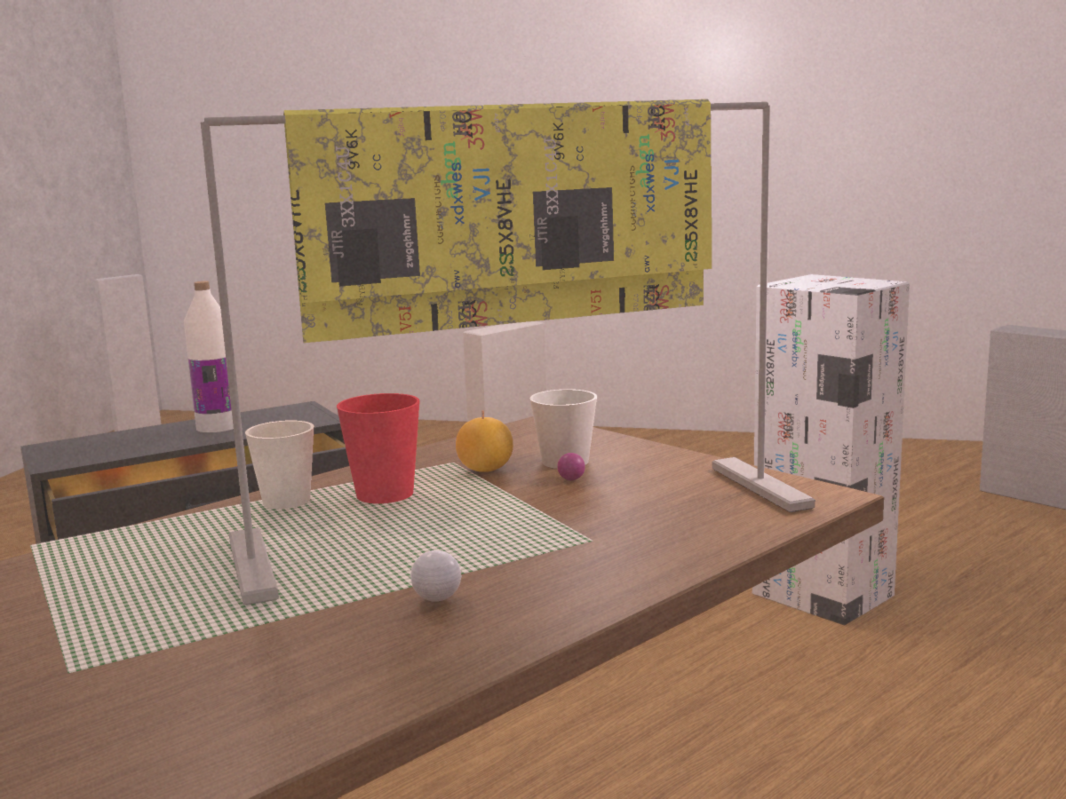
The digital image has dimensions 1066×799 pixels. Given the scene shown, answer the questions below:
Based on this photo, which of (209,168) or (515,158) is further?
(515,158)

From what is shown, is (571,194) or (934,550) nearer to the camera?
(571,194)

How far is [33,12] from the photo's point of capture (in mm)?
4243

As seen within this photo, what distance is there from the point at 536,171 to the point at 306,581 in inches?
16.85

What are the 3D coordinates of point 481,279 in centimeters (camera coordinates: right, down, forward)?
(-4.8, -11.2, 98.2)

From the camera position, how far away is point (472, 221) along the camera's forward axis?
96.8 cm

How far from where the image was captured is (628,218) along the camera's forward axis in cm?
101.9

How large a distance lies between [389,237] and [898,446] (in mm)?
2062

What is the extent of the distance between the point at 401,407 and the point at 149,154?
13.558ft

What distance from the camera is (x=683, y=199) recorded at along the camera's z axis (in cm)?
103.4

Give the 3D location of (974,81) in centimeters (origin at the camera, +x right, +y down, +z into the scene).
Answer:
(160.3, -115.8, 384.8)

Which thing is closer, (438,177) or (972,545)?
(438,177)

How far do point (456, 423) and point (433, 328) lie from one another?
3.700 m

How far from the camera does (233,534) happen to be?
103.4 centimetres

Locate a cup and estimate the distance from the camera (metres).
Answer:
[282,462], 1.120 metres

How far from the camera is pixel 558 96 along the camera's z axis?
426.5cm

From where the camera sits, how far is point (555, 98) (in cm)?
427.1

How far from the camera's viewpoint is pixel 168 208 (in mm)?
4867
